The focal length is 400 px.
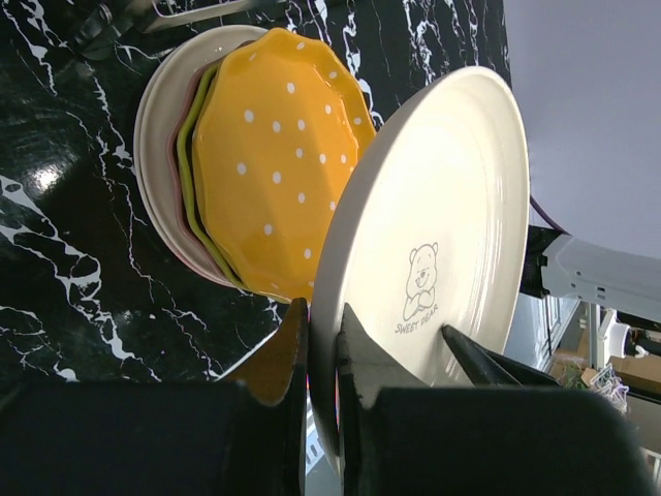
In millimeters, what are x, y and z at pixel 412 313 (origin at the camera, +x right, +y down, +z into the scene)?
(40, 31, 202)

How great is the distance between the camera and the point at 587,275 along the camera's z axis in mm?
438

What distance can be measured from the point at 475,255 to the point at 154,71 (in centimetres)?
25.3

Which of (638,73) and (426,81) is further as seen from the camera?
(638,73)

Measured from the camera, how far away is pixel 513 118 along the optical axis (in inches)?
8.03

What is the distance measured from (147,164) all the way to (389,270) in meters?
0.18

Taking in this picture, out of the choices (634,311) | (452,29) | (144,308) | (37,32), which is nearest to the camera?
(37,32)

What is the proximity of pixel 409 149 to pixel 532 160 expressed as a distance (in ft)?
2.38

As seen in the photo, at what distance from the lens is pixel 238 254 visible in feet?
0.86

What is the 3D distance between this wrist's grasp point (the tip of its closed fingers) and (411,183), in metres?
0.07

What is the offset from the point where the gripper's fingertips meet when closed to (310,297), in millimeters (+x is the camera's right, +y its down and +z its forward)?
(-15, 16, 165)

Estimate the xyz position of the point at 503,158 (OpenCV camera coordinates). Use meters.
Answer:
(0.096, -0.052, 0.223)

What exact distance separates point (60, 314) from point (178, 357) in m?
0.09

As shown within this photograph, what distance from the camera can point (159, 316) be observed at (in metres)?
0.30

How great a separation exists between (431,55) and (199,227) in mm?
418

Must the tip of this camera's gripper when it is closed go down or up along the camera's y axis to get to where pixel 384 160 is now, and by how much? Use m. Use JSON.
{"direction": "up", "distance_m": 0.047}

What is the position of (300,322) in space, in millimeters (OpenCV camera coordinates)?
(-9, 20, 112)

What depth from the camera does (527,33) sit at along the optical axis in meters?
0.67

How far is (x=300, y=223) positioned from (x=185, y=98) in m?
0.12

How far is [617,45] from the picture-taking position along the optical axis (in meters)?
0.60

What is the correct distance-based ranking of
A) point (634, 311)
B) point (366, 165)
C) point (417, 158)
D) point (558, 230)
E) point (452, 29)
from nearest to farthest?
point (366, 165)
point (417, 158)
point (634, 311)
point (558, 230)
point (452, 29)

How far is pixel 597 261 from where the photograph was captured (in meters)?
0.44

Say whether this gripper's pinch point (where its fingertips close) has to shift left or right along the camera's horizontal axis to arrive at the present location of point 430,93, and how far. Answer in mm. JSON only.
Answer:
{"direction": "right", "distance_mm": 36}

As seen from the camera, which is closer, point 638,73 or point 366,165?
point 366,165

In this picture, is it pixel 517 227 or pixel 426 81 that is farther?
pixel 426 81

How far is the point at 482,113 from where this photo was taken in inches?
7.65

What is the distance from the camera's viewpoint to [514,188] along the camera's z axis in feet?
0.78
